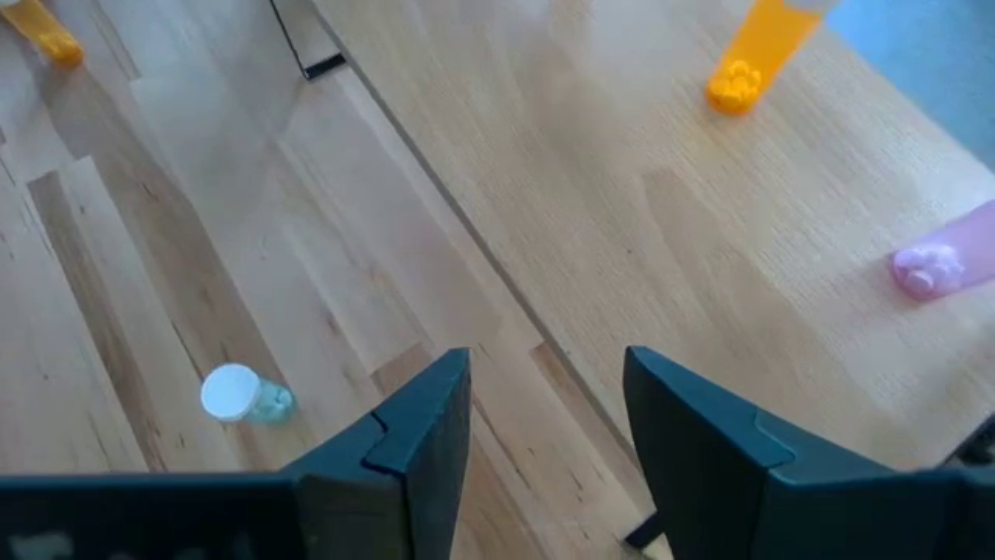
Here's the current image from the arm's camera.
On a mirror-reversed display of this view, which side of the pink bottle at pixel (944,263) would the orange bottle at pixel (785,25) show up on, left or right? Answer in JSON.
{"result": "right"}
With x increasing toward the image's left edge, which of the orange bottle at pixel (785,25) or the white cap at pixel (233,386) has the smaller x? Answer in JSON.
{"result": "the orange bottle"}
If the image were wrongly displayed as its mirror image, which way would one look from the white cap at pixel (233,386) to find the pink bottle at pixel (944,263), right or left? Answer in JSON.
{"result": "left"}
